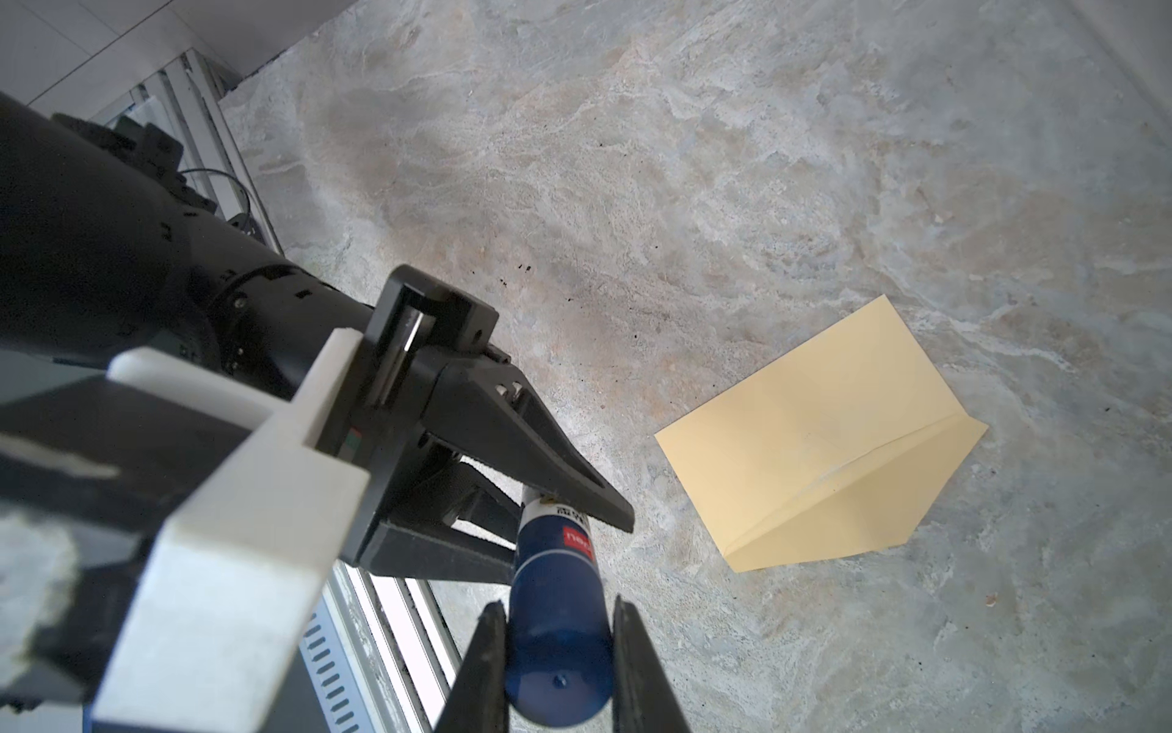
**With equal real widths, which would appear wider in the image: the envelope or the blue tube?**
The blue tube.

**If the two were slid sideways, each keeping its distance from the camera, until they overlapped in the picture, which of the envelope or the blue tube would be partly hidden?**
The envelope.

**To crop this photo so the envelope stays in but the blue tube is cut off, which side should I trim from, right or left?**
Left.

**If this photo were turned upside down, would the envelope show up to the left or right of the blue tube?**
Left.

